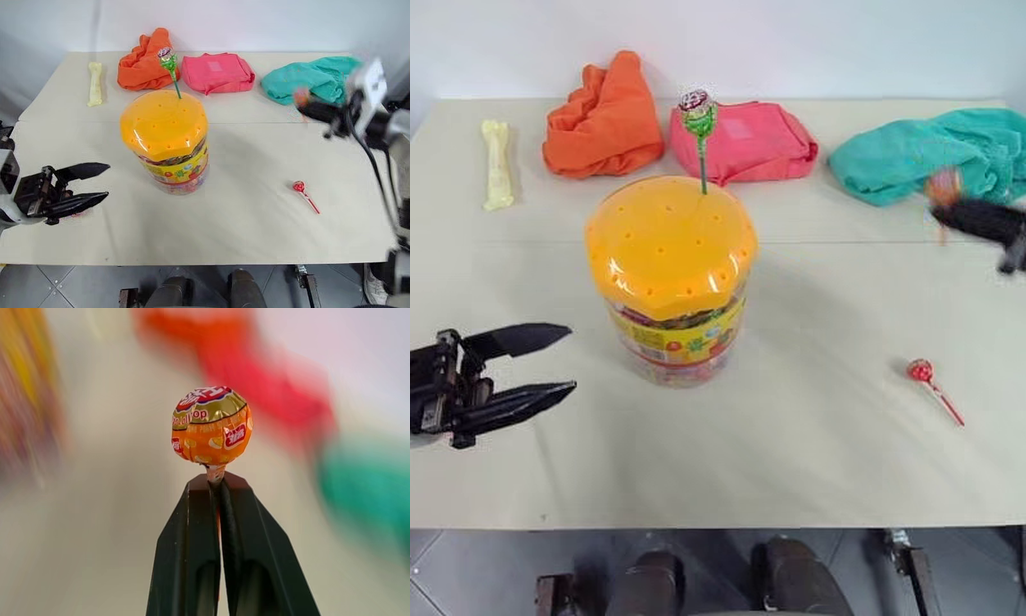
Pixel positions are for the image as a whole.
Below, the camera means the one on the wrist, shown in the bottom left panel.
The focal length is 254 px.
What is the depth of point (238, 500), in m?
0.075
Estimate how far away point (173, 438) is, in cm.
8.8
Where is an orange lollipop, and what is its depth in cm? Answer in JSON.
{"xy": [211, 425], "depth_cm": 8.0}
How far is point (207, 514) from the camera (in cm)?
6.9
